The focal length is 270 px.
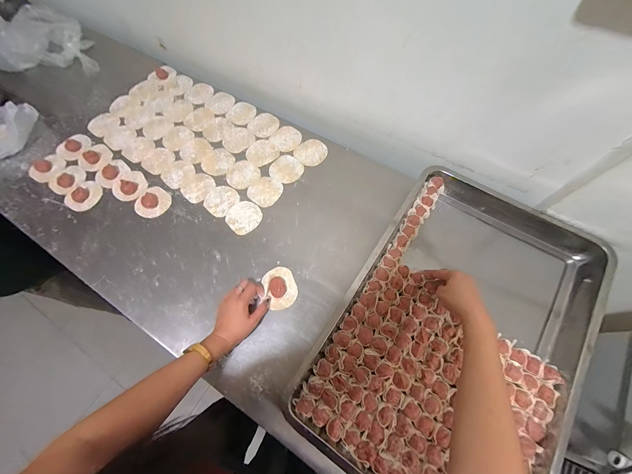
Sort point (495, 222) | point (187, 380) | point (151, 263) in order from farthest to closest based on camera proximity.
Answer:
point (495, 222) → point (151, 263) → point (187, 380)

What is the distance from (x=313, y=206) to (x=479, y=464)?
0.494 m

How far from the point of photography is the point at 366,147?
69.9 cm

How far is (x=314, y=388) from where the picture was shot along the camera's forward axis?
450mm

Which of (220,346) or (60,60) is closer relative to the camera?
(220,346)

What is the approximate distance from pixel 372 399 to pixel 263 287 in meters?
0.281

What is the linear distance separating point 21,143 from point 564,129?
125.2cm

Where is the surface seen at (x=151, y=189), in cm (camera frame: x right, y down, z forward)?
(-41.4, -12.0, 66.8)

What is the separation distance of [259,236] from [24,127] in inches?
28.29

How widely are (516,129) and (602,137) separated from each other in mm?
120

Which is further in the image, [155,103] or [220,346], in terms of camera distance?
[155,103]

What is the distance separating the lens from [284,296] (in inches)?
21.55

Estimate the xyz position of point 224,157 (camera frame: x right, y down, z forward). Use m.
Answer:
(-0.239, -0.207, 0.696)

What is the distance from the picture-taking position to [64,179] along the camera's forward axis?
0.675 m

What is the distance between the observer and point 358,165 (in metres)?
0.662

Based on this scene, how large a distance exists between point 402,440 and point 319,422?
13.3 centimetres

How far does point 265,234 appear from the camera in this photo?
604mm

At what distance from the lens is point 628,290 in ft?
1.837

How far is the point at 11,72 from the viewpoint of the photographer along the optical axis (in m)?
0.829

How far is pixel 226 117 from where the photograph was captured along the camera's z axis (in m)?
0.750

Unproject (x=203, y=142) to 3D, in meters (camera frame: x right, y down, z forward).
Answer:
(-0.301, -0.253, 0.715)

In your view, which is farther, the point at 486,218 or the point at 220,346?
the point at 486,218

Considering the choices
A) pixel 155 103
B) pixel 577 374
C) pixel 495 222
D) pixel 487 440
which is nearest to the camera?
pixel 487 440
